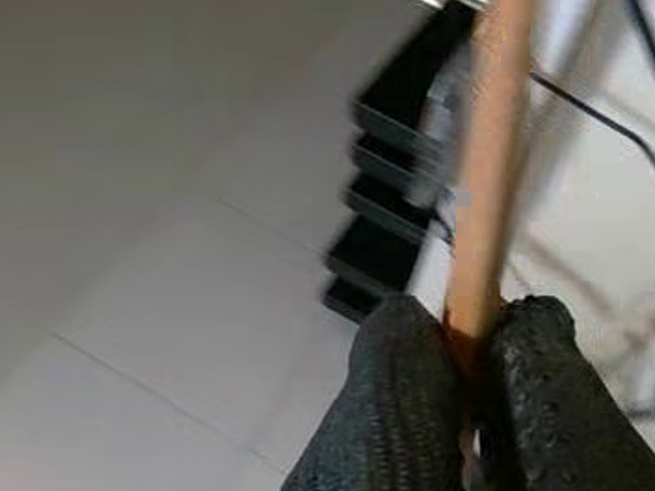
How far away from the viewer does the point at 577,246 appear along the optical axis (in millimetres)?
555

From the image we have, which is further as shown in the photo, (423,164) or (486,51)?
(423,164)

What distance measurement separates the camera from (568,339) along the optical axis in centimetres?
8.0

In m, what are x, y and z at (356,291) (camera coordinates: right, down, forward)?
(0.033, 0.051, 0.833)

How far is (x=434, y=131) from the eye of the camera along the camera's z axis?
17.93 inches

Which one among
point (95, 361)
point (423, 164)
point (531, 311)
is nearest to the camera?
point (531, 311)

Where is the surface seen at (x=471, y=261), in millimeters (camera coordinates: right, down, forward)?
(17, 2, 87)

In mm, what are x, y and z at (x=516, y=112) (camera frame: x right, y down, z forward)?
(22, -16, 87)

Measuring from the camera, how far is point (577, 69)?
17.41 inches

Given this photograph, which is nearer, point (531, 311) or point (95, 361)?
point (531, 311)

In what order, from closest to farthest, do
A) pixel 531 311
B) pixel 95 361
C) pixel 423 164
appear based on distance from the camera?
pixel 531 311 < pixel 423 164 < pixel 95 361

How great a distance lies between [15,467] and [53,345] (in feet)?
0.481

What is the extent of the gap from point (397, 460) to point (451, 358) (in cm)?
2.9

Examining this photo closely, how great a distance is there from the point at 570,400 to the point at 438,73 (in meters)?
0.597

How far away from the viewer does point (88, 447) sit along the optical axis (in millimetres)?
891

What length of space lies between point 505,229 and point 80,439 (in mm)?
893

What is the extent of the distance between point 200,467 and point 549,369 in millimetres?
854

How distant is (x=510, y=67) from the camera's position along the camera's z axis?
8.7 centimetres

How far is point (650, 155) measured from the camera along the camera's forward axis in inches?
17.60

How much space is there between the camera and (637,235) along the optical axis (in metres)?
0.510

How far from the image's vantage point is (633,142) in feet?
1.483

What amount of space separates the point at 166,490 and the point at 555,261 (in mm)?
534

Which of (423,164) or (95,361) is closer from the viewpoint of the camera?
(423,164)
